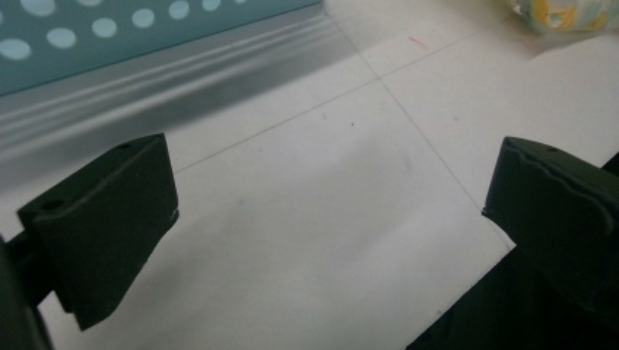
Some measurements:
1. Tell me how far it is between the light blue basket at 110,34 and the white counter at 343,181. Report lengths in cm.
11.5 cm
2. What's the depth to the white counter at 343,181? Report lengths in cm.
14.6 cm
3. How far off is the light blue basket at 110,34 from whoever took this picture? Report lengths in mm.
126 mm
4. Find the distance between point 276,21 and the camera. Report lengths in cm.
17.3 cm
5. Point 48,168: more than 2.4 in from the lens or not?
yes
